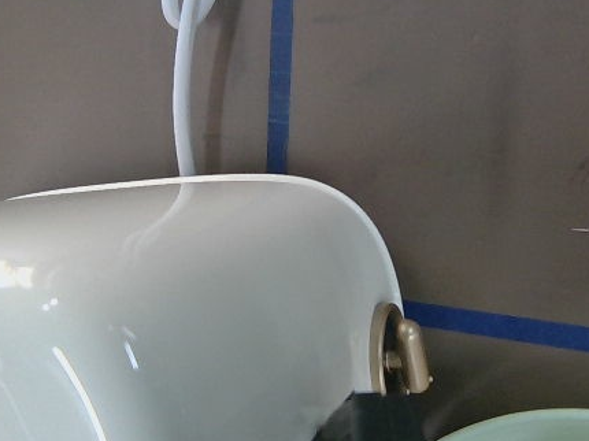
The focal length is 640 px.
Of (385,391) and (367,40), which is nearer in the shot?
(385,391)

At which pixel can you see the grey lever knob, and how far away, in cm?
(397, 356), 22.0 cm

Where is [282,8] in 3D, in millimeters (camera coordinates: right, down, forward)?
(-5, -90, 268)

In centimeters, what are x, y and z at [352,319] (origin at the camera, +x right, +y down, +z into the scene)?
(1.8, 3.1, 20.1)

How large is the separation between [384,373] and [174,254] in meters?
0.092

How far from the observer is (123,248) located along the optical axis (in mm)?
152

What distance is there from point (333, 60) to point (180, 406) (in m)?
0.173

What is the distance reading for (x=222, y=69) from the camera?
283 mm

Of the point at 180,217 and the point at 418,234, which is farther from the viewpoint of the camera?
the point at 418,234

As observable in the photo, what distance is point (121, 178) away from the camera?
12.30 inches

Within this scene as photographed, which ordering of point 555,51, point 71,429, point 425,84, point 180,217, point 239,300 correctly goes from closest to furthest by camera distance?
point 71,429 → point 239,300 → point 180,217 → point 555,51 → point 425,84

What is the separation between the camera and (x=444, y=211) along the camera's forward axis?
0.254 metres

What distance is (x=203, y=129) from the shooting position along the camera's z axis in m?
0.290

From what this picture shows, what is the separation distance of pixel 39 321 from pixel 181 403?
0.032 m

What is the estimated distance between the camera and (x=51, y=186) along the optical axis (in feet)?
1.082

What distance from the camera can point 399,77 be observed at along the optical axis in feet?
0.831

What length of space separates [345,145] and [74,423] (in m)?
0.169

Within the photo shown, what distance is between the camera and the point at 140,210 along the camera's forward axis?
20.4 centimetres
